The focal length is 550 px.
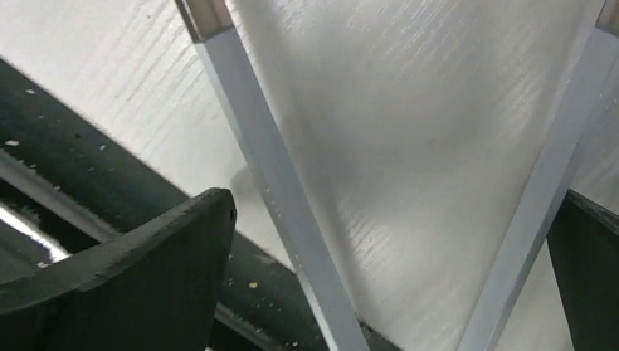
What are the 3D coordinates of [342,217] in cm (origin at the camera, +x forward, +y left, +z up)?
(16.0, -1.0, -1.2)

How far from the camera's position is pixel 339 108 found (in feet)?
0.481

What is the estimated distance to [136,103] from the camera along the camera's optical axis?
0.158 m

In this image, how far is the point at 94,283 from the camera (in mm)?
90

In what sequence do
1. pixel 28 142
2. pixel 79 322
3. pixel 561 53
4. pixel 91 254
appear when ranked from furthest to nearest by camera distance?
pixel 28 142
pixel 561 53
pixel 91 254
pixel 79 322

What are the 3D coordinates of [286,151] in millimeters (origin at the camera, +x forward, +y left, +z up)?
(152, 6, 7)

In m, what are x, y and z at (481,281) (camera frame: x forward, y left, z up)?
(0.160, -0.052, -0.032)

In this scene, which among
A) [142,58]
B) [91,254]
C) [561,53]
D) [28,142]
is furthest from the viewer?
[28,142]

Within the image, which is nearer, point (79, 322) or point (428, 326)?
point (79, 322)

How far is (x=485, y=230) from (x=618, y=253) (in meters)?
0.058

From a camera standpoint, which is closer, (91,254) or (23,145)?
(91,254)

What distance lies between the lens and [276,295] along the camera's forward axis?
7.07 inches

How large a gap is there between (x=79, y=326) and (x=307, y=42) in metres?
0.086

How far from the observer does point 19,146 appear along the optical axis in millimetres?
178

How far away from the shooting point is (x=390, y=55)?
0.454ft

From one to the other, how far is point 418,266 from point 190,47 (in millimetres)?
89

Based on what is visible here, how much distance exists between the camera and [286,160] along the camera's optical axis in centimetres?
15.2

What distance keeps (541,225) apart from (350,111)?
0.061 metres

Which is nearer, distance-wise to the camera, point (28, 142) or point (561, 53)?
point (561, 53)

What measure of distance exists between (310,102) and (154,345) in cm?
7.0

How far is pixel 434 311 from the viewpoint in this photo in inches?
6.56

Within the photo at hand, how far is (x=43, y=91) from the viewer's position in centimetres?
16.8

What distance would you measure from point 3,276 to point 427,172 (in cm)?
13.7
